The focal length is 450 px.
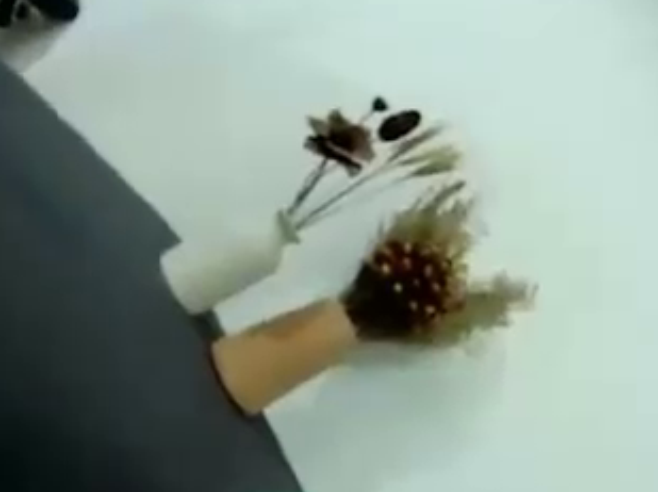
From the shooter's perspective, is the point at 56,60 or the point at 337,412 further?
the point at 56,60

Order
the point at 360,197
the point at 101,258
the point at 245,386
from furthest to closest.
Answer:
the point at 360,197, the point at 245,386, the point at 101,258

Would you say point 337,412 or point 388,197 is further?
point 388,197

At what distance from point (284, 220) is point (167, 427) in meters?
0.273

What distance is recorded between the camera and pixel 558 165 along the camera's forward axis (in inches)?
25.92

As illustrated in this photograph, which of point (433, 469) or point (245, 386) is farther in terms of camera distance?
point (433, 469)

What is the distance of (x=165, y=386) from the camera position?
263 mm

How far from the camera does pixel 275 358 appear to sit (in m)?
0.422

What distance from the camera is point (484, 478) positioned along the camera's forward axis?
51.4 cm

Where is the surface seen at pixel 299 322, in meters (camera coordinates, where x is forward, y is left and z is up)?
(0.438, 0.029, -0.076)

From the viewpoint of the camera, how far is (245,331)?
1.457ft

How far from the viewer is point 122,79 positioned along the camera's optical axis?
0.728 metres

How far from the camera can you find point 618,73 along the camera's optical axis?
0.734 meters

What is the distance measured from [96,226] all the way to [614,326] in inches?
26.59

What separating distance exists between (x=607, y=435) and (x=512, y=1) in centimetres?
82.5

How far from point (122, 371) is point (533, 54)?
84.7cm

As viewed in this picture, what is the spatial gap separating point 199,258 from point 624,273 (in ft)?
2.044

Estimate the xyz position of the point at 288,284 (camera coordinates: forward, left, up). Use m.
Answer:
(0.601, 0.054, -0.051)

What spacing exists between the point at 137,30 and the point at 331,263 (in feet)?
2.030

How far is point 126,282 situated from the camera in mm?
298

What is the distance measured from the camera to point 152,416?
21.8 centimetres

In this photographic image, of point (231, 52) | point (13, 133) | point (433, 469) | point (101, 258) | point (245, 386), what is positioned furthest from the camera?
point (231, 52)

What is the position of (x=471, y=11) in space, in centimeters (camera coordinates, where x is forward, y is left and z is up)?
(76.7, -28.3, 47.4)
